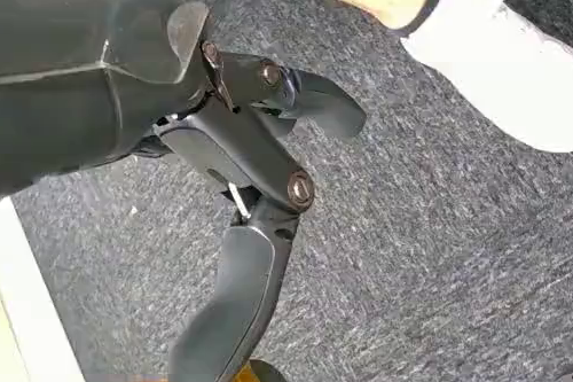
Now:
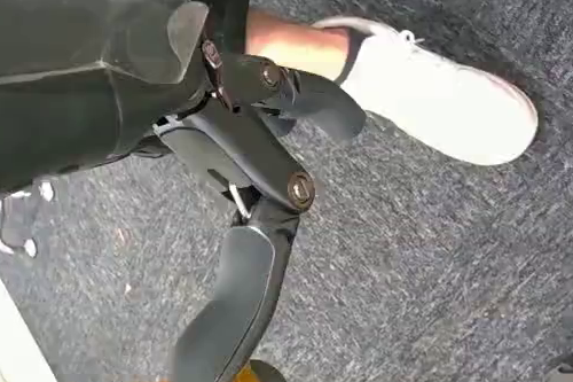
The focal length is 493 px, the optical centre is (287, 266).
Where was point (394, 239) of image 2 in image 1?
[426, 211]
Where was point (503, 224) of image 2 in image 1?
[548, 217]
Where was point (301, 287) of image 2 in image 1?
[317, 243]
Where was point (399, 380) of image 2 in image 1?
[401, 354]
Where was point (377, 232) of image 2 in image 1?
[409, 200]
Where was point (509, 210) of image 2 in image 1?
[558, 204]
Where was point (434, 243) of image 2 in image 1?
[469, 224]
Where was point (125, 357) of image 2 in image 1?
[120, 279]
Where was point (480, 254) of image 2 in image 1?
[516, 243]
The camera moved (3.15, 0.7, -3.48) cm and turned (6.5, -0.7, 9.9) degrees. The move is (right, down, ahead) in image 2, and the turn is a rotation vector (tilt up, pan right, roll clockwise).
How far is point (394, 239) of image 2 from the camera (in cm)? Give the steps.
Match in image 1: (426, 211)
Lens distortion: small
With the camera's turn undone = (426, 211) rotated by (-6.5, 0.7, -9.9) degrees = (425, 243)
Parallax in x = 425 − 394 = 31 px
Pixels from centre = 425 − 287 = 138 px
Depth = (focal length × move right − pixels from centre × move ahead) / parallax = (493 × 3.15 − 138 × (-3.48)) / 31 = (1552.95 − (-480.24)) / 31 = 2033.19 / 31 = 65.6 cm
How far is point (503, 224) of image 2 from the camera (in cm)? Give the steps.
Match in image 1: (548, 217)
Lens distortion: small
With the camera's turn undone = (548, 217) rotated by (-6.5, 0.7, -9.9) degrees = (546, 228)
Parallax in x = 546 − 503 = 43 px
Pixels from centre = 546 − 287 = 259 px
Depth = (focal length × move right − pixels from centre × move ahead) / parallax = (493 × 3.15 − 259 × (-3.48)) / 43 = (1552.95 − (-901.32)) / 43 = 2454.27 / 43 = 57.1 cm
